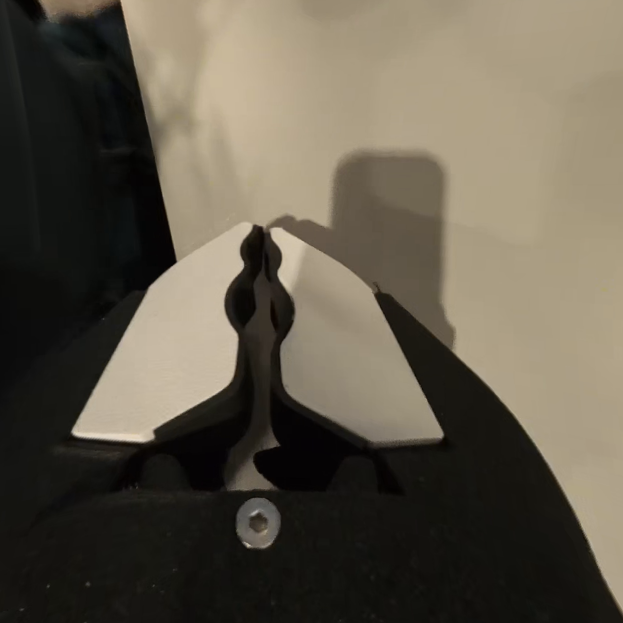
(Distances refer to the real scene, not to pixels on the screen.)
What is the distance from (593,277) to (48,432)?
7.46 inches

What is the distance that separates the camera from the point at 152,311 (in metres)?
0.086

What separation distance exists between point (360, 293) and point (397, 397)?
0.030 m

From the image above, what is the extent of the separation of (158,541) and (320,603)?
0.067 ft

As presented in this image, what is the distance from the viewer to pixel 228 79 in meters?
0.179

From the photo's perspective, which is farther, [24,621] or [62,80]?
[62,80]

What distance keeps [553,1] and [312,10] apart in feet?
0.355

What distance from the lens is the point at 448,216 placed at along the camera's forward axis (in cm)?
17.1

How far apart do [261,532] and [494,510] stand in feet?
0.109

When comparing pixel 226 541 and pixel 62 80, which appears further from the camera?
pixel 62 80

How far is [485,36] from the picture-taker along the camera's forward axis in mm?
171

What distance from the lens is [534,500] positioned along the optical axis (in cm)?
6.5

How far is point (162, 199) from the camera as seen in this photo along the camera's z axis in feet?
0.608

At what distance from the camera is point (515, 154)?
0.556 ft

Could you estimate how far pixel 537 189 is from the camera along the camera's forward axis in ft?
0.554

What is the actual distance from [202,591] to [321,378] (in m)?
0.038

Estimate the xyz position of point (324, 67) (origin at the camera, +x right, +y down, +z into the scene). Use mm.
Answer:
(6, -121, 176)

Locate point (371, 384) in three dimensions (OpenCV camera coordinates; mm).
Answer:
(11, 13, 77)

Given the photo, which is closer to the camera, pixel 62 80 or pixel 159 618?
pixel 159 618

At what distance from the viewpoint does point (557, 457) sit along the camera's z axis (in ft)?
0.550

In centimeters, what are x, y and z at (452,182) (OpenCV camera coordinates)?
(6.1, -5.8, 17.1)
